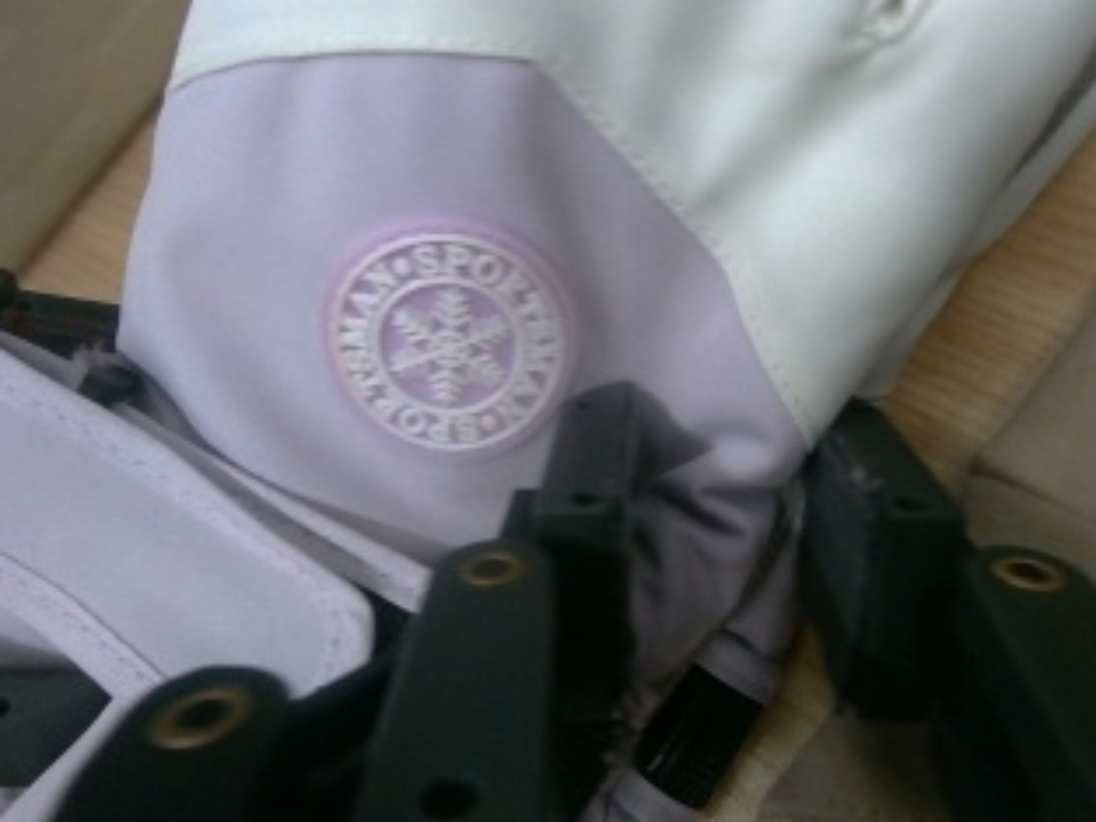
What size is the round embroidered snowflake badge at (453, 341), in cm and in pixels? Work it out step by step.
True span ≈ 2.9 cm
Opposite edges: (334, 341), (569, 341)
Span in pixels = 569 − 334 = 235 px
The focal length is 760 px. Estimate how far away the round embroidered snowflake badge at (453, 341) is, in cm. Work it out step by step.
Depth = focal length × true span / span in pixels = 760 × 2.9 / 235 = 9.4 cm
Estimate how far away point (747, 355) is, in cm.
9.3
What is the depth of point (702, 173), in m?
0.091
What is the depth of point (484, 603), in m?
0.067
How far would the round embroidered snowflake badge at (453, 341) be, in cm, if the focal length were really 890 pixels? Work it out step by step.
Depth = focal length × true span / span in pixels = 890 × 2.9 / 235 = 11.0 cm
